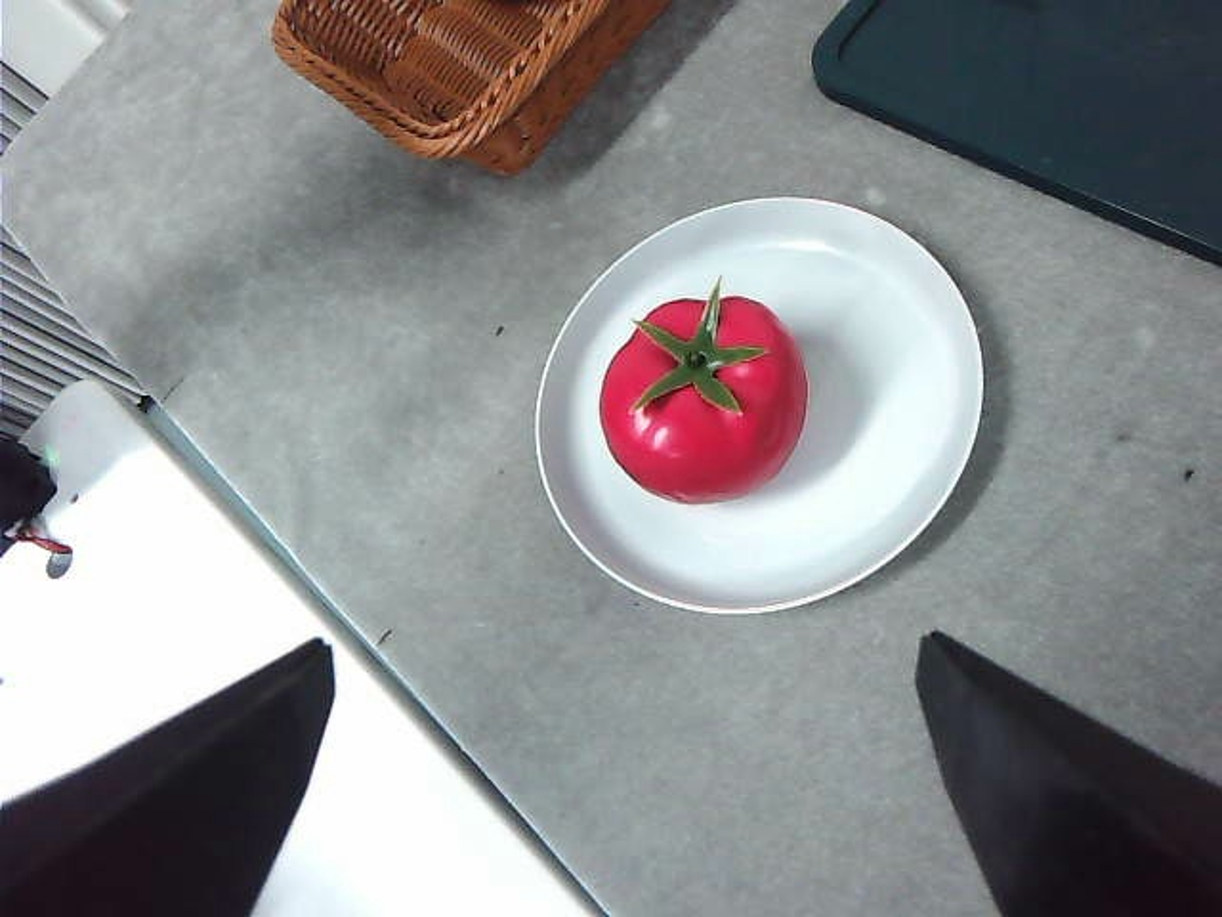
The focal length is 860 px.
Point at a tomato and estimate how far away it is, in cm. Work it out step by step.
Location: (701, 405)
Endpoints: (648, 487), (766, 309)
Apparent span = √((766 − 648)² + (487 − 309)²) = 214 px
True span ≈ 7.9 cm
Depth = focal length × true span / apparent span = 860 × 7.9 / 214 = 31.7 cm
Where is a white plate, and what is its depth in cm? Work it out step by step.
Location: (875, 314)
Endpoints: (537, 405), (980, 405)
Apparent span = 980 − 537 = 443 px
True span ≈ 18.4 cm
Depth = focal length × true span / apparent span = 860 × 18.4 / 443 = 35.7 cm
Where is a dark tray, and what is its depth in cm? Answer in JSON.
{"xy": [1089, 100], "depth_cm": 35.9}
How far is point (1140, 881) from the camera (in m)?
0.077
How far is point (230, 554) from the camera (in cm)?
44.4
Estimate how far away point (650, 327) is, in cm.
32.0
